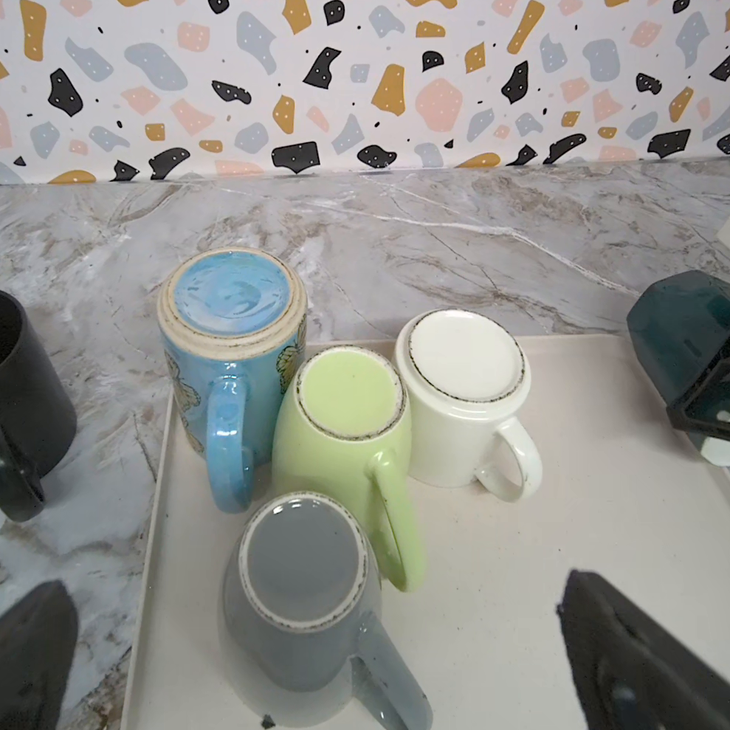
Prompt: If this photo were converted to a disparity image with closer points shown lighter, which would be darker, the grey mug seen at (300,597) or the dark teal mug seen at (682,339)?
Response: The dark teal mug

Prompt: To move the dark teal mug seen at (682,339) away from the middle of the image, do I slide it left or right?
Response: Right

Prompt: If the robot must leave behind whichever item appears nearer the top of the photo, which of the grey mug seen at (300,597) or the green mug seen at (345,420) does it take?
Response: The grey mug

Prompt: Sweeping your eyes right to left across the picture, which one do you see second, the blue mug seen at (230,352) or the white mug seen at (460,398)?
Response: The blue mug

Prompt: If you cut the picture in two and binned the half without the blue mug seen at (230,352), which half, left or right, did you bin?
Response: Right

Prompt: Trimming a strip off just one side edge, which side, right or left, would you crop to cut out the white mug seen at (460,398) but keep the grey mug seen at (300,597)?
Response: Right

